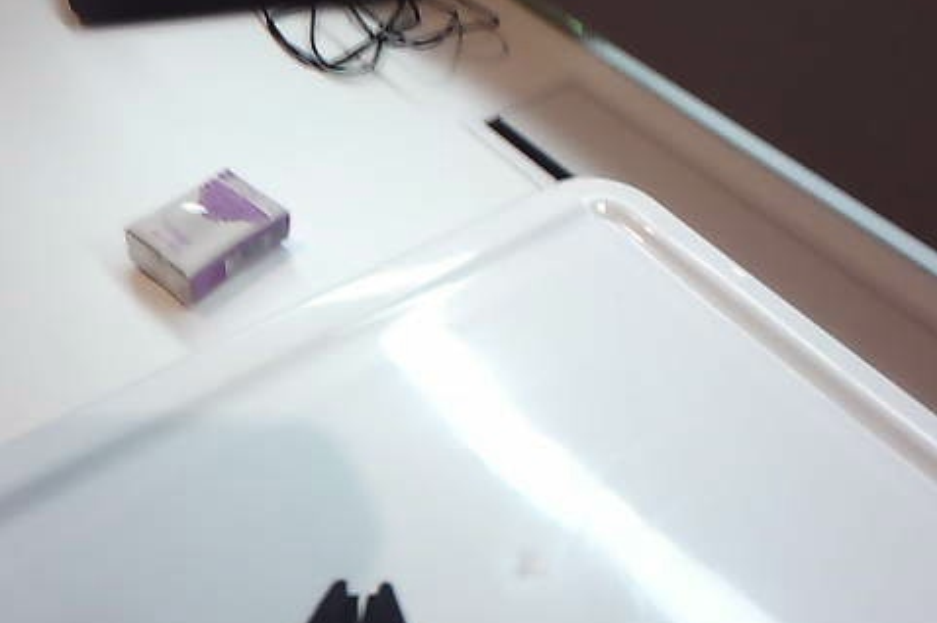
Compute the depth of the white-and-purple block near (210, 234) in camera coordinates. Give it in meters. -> around 0.491 m
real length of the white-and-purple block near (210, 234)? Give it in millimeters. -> around 78 mm
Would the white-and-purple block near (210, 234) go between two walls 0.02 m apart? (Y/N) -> N
